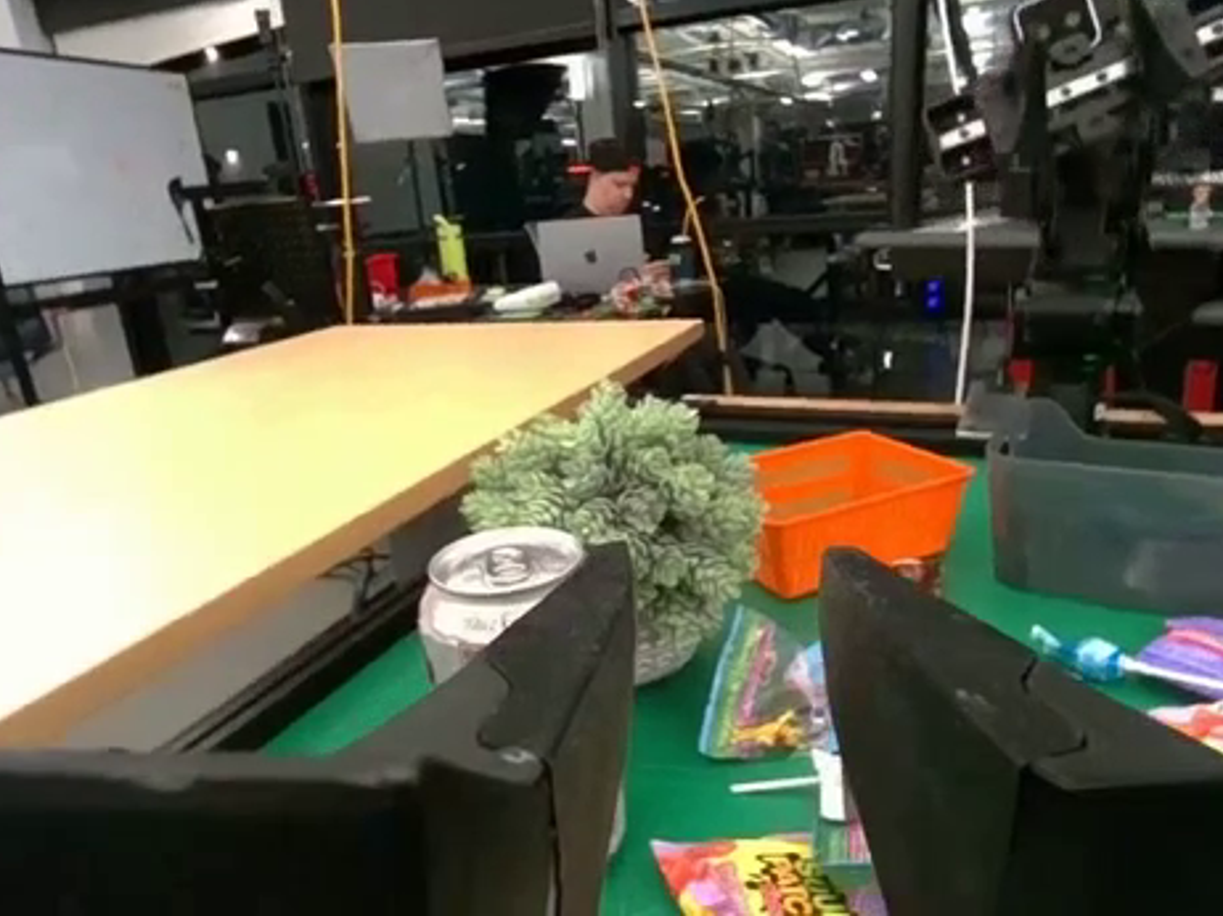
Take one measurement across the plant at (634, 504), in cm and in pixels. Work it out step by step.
True span ≈ 13.3 cm
Edges: (524, 428), (744, 581)
Span in the image = √((744 − 524)² + (581 − 428)²) = 268 px
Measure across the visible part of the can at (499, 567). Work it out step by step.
True span ≈ 5.9 cm
Edges: (421, 635), (543, 530)
Span in the image = √((543 − 421)² + (635 − 530)²) = 161 px
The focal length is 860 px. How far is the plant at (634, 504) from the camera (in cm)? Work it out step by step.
Distance from the camera = focal length × true span / span in the image = 860 × 13.3 / 268 = 42.7 cm
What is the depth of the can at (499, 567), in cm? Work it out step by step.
Distance from the camera = focal length × true span / span in the image = 860 × 5.9 / 161 = 31.5 cm
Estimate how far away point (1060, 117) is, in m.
0.522
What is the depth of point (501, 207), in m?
3.376
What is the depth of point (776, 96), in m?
3.284
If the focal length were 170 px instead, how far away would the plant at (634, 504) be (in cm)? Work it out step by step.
Distance from the camera = focal length × true span / span in the image = 170 × 13.3 / 268 = 8.4 cm
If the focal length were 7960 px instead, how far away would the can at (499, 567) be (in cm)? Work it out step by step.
Distance from the camera = focal length × true span / span in the image = 7960 × 5.9 / 161 = 291.7 cm
